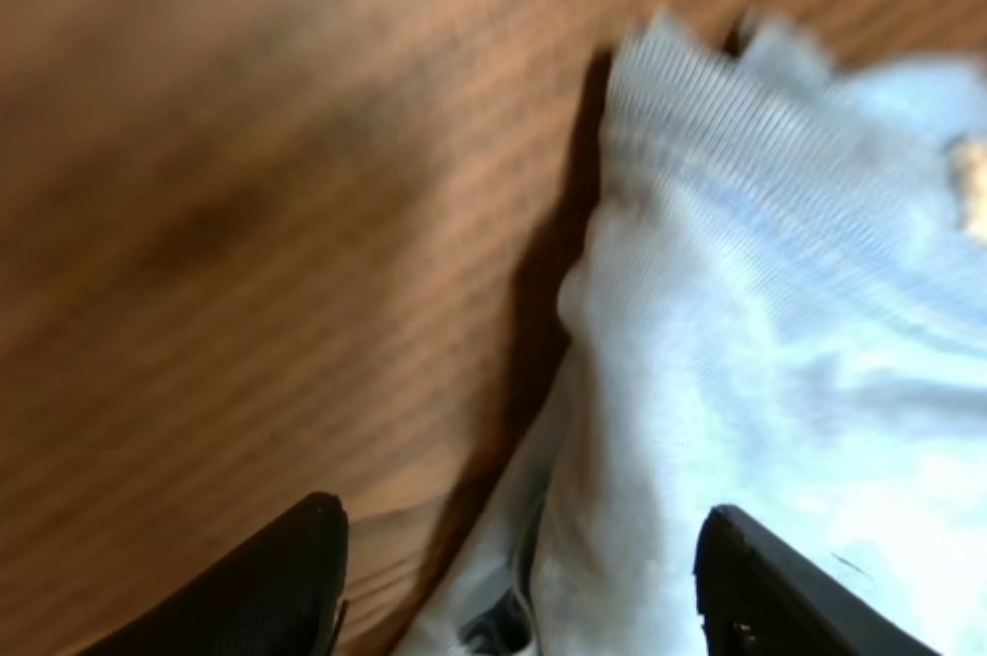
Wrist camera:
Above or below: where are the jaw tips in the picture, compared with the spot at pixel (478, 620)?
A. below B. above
B
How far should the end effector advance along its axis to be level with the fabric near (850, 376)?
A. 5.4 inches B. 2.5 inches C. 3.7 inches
B
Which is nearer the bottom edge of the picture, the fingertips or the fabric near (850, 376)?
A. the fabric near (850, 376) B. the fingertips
B
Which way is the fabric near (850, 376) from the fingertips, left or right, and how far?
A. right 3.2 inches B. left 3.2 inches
A
